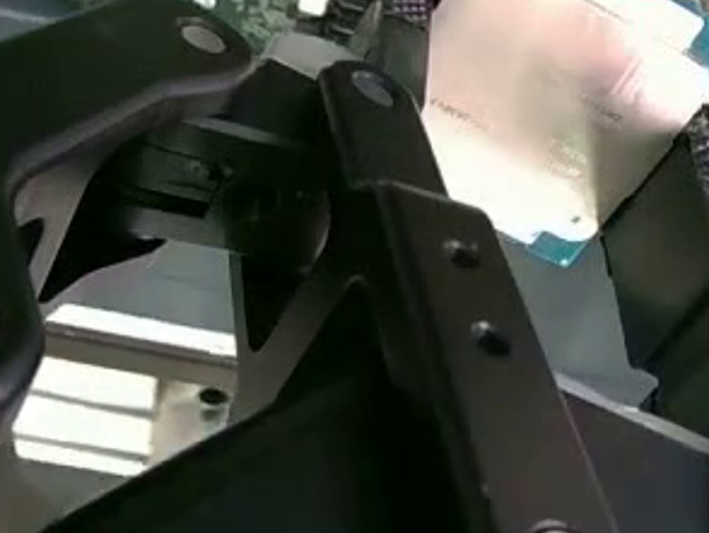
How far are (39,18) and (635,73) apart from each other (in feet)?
0.892

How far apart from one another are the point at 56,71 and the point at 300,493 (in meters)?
0.046

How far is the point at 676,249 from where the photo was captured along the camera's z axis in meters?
0.135

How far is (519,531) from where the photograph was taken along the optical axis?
0.208ft

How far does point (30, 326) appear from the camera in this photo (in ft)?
0.221

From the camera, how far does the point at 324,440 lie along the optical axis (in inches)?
2.88

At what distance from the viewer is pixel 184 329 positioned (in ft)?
0.788

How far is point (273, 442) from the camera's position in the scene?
71 millimetres

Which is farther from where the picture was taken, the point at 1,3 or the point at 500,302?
the point at 1,3

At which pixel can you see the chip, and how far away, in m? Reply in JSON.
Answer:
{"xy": [567, 88], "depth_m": 0.140}

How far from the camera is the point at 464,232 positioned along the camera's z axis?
3.53 inches

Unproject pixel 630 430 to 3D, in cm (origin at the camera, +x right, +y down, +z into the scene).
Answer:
(2.5, 1.5, 8.7)

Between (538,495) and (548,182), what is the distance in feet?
0.302

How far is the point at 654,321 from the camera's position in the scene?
0.436 feet

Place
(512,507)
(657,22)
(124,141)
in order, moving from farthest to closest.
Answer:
(657,22) > (124,141) > (512,507)

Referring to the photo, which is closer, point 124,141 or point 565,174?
point 124,141

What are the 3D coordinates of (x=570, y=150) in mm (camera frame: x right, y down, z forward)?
(34, -18, 147)

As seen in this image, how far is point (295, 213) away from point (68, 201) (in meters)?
0.027
